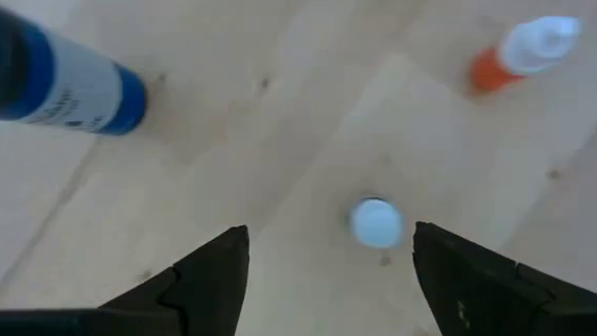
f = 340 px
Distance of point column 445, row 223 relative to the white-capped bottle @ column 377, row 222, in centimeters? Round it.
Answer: About 5cm apart.
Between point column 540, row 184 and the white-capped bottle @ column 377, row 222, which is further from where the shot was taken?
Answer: Probably point column 540, row 184.
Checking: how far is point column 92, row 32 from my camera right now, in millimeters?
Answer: Maybe 170mm.
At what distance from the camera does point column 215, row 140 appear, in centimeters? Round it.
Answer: Its depth is about 17cm.
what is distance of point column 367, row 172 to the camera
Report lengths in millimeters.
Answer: Somewhere near 162mm.
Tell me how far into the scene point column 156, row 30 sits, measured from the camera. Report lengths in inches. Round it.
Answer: 7in.
